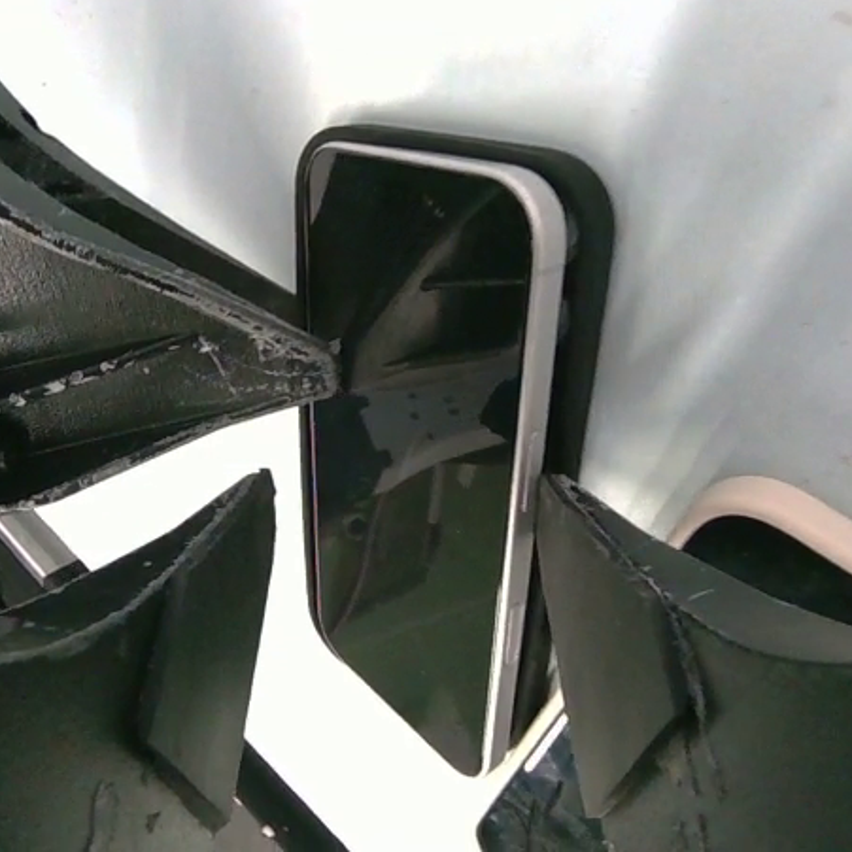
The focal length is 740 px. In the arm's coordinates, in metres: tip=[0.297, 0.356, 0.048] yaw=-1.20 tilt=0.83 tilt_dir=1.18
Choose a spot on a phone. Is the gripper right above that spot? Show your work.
Phone: pixel (431, 252)
Spot straight below the gripper: (448, 463)
Gap right in the picture: about -0.004 m
Gap up in the picture: about 0.045 m
Picture right, in the arm's axes = (cos(yaw), sin(yaw)) = (cos(-1.20), sin(-1.20)) = (0.362, -0.932)
Picture up, in the arm's axes = (-sin(yaw), cos(yaw)) = (0.932, 0.362)
Move = gap right * picture right + gap up * picture up = -0.004 * (0.362, -0.932) + 0.045 * (0.932, 0.362) = (0.040, 0.020) m
Target = tip + move = (0.297, 0.356) + (0.040, 0.020) = (0.337, 0.376) m
Distance to move = sqrt(0.040^2 + 0.020^2) = 0.045 m
Lined up (within 0.02 m)? 0.045 >= 0.02, so no
